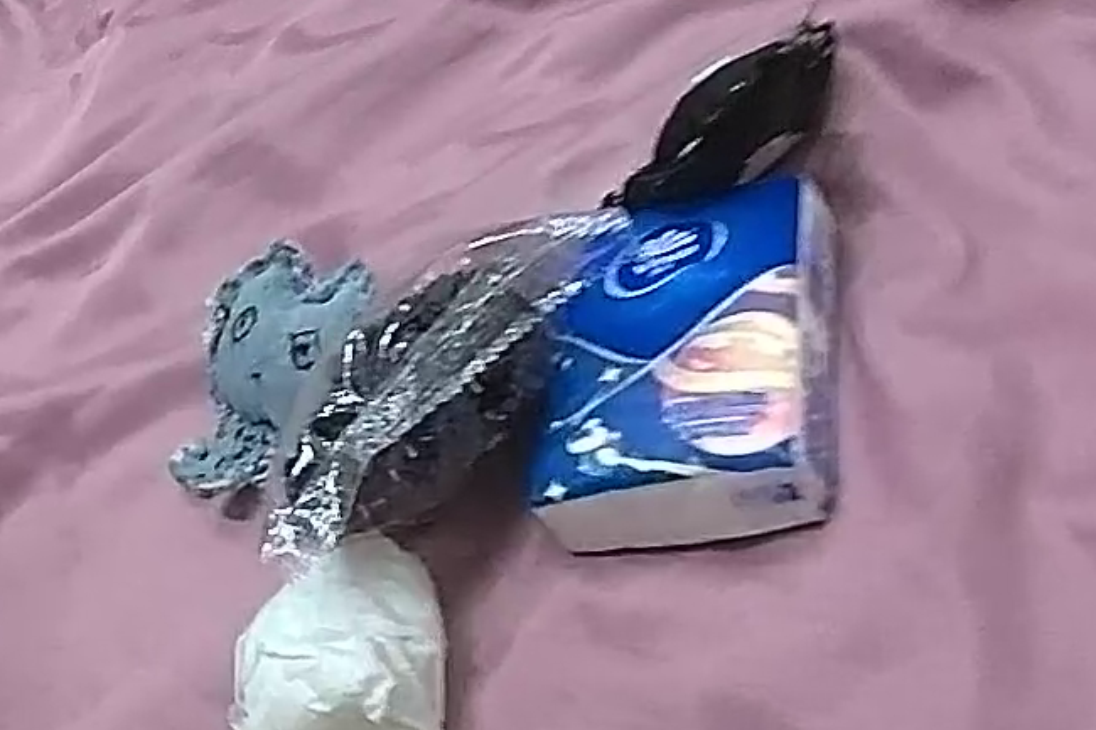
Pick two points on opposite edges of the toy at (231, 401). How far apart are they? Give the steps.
True size ≈ 6.6 cm
Edge pixels: (182, 485), (313, 264)
Size in pixels = √((313 - 182)² + (485 - 264)²) = 257 px
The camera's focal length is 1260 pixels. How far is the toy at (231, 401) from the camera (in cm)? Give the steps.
Distance from the camera = focal length × true size / size in pixels = 1260 × 6.6 / 257 = 32.4 cm
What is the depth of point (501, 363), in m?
0.23
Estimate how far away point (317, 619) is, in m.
0.23
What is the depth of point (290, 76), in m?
0.40
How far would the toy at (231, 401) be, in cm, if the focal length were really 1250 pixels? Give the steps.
Distance from the camera = focal length × true size / size in pixels = 1250 × 6.6 / 257 = 32.1 cm
